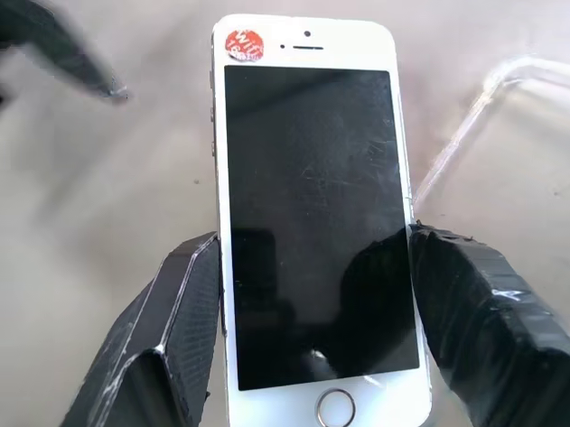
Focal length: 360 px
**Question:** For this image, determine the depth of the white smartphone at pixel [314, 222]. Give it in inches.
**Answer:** 3.8 inches

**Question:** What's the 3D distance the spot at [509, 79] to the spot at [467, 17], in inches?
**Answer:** 1.2 inches

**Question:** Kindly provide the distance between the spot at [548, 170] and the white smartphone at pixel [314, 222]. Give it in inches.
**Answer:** 3.0 inches

